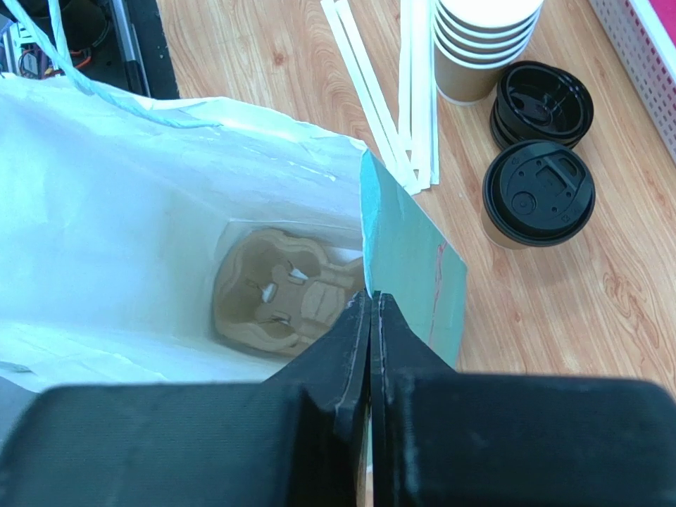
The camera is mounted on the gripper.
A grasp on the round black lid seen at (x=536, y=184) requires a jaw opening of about 84 mm.
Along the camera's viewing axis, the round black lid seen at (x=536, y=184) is 357 mm out.
